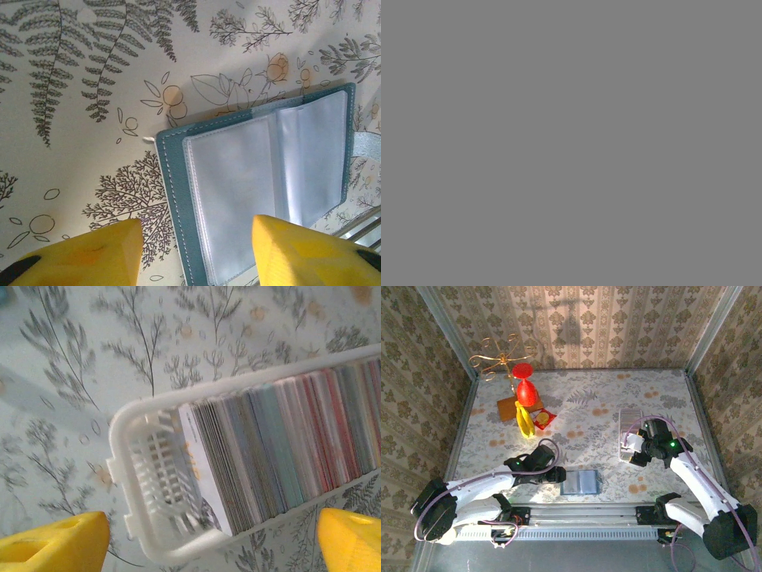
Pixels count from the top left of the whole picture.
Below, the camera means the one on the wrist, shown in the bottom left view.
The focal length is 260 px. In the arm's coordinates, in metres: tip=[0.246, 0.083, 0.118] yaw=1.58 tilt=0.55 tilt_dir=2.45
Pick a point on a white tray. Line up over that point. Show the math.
White tray: at (124, 439)
Going straight down, the gripper lands at: (160, 469)
Error right in the image ≈ -0.027 m
Error up in the image ≈ 0.026 m
Image right, in the arm's axes = (cos(yaw), sin(yaw)) = (cos(1.58), sin(1.58)) = (-0.009, 1.000)
Image up, in the arm's axes = (-sin(yaw), cos(yaw)) = (-1.000, -0.009)
Move = error right × image right + error up × image up = -0.027 × (-0.009, 1.000) + 0.026 × (-1.000, -0.009) = (-0.026, -0.027) m
Goal = tip + move = (0.246, 0.083) + (-0.026, -0.027) = (0.220, 0.056) m
Length of the move = √((-0.026)² + (-0.027)²) = 0.037 m
Lined up before moving (within 0.02 m)? 0.037 ≥ 0.02, so no
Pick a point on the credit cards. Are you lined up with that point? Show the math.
Credit cards: at (280, 445)
Going straight down, the gripper lands at: (160, 469)
Error right in the image ≈ 0.068 m
Error up in the image ≈ 0.019 m
Image right, in the arm's axes = (cos(yaw), sin(yaw)) = (cos(1.58), sin(1.58)) = (-0.009, 1.000)
Image up, in the arm's axes = (-sin(yaw), cos(yaw)) = (-1.000, -0.009)
Move = error right × image right + error up × image up = 0.068 × (-0.009, 1.000) + 0.019 × (-1.000, -0.009) = (-0.020, 0.068) m
Goal = tip + move = (0.246, 0.083) + (-0.020, 0.068) = (0.226, 0.151) m
Length of the move = √((-0.020)² + 0.068²) = 0.071 m
Lined up (within 0.02 m)? 0.071 ≥ 0.02, so no
